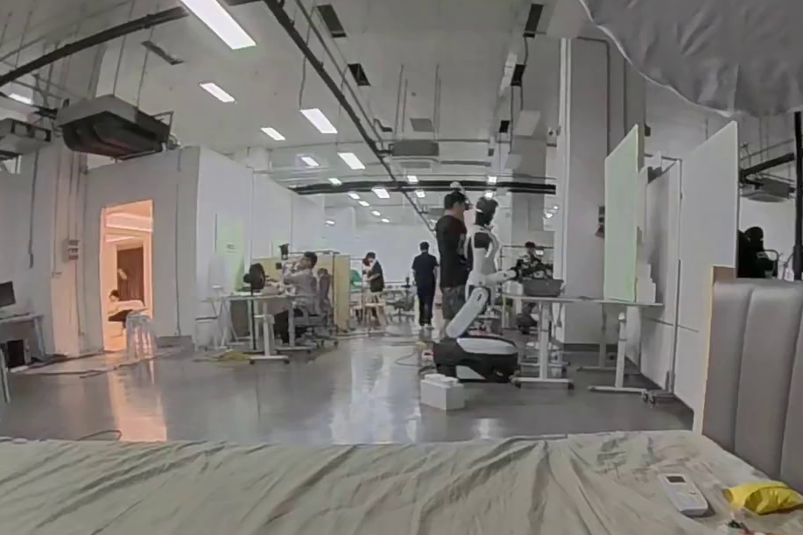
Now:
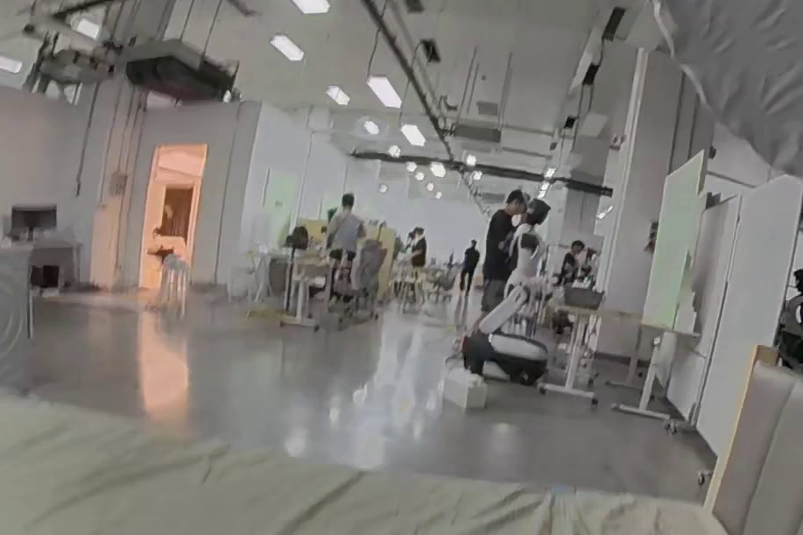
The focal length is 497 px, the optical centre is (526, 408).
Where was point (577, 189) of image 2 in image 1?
[521, 191]
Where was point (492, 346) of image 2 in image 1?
[462, 348]
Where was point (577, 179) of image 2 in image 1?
[519, 181]
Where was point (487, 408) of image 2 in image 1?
[467, 408]
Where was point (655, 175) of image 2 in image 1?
[595, 161]
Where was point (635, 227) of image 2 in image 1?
[583, 214]
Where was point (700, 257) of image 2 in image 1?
[650, 231]
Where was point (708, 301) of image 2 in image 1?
[665, 271]
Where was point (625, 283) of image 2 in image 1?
[582, 269]
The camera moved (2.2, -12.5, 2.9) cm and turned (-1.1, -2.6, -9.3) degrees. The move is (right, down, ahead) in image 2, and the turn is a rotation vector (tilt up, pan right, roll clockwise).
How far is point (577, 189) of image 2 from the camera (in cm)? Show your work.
Same point in image 1: (521, 191)
Lens distortion: too large to triangulate
Estimated depth ≈ 672.2 cm
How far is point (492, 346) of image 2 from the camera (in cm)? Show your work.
Same point in image 1: (462, 348)
Lens distortion: small
Without the rotation = (462, 348) rotated by (1.1, 2.6, 9.3) degrees = (496, 331)
Parallax in y = 331 − 346 = -15 px
Pixels from centre = 331 − 408 = -77 px
Depth = (focal length × move down − pixels from centre × move ahead) / parallax = (497 × (-12.5) − (-77) × 2.9) / (-15) = (-6212.5 − (-223.3)) / (-15) = -5989.2 / (-15) = 399.3 cm
